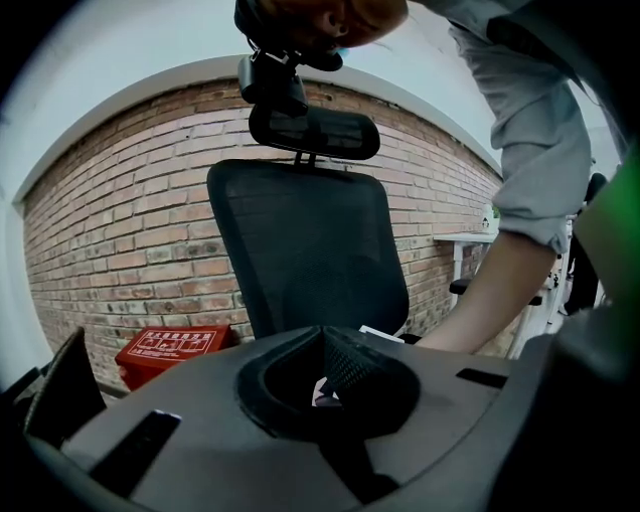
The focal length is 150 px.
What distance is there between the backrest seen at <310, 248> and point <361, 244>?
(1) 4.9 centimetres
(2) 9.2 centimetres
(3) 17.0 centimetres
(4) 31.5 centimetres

3

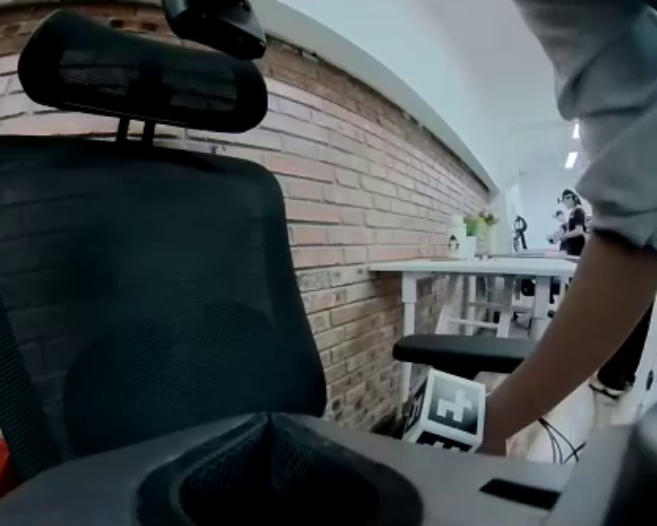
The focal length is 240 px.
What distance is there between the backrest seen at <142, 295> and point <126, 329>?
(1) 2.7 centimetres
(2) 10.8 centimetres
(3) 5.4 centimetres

3

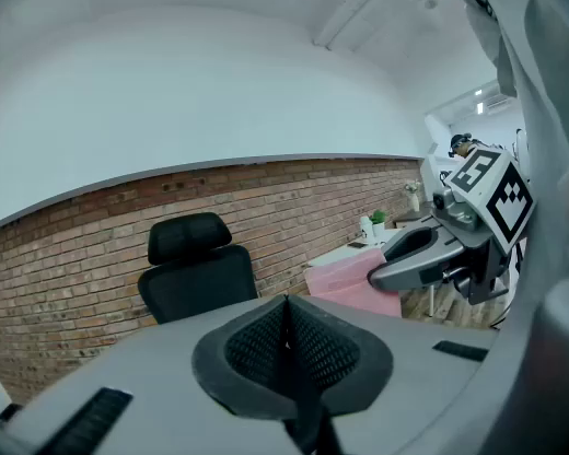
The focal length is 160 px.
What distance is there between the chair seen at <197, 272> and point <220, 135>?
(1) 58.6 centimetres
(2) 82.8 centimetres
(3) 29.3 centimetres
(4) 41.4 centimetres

2

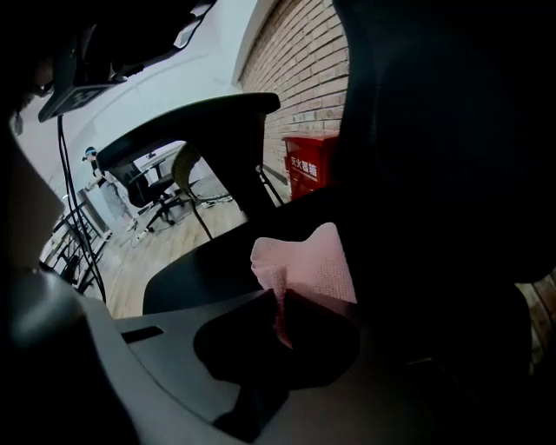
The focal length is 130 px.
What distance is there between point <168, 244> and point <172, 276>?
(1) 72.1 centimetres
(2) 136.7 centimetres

2

